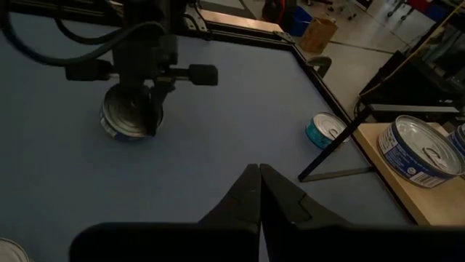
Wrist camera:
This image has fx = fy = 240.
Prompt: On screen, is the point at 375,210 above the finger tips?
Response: No.

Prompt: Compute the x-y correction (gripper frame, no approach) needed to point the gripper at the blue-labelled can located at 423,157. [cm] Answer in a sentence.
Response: The alignment correction needed for the blue-labelled can located at 423,157 in the gripper frame is 19.1 cm right and 5.7 cm down.

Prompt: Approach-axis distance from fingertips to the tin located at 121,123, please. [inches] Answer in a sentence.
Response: Depth-wise, along the approach, the tin located at 121,123 lies in front of the fingers by 8.9 in.

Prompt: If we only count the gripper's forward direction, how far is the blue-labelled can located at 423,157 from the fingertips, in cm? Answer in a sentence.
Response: Along where the gripper points, the separation between its tips and the blue-labelled can located at 423,157 is 12.9 cm.

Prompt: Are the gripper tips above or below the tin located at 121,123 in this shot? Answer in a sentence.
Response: In the shot, the gripper tips are below the tin located at 121,123.

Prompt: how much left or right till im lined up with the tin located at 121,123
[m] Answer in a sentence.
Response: To line the gripper up with the tin located at 121,123, it needs to move 0.172 m left.

